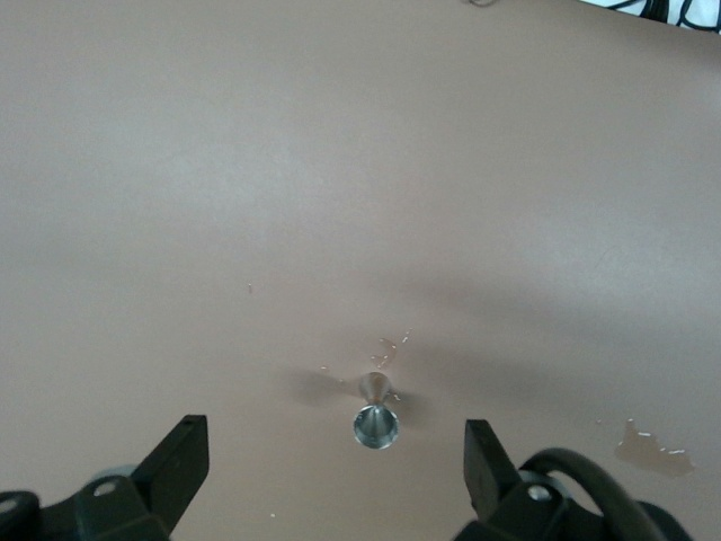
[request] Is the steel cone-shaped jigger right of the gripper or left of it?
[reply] right
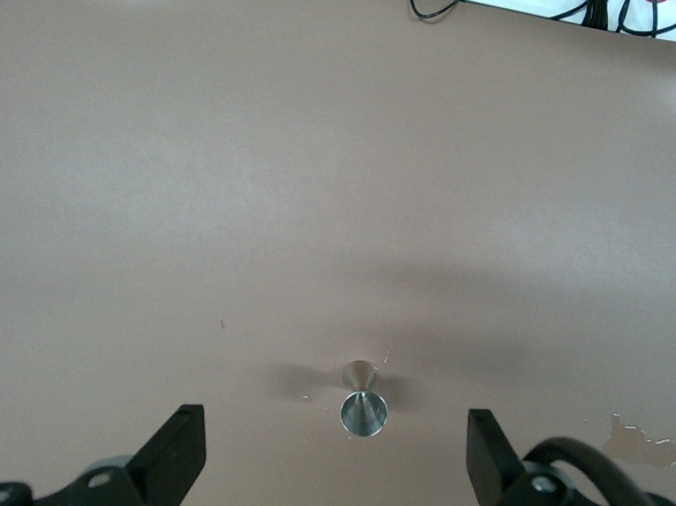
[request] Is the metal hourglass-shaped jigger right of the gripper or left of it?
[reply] right
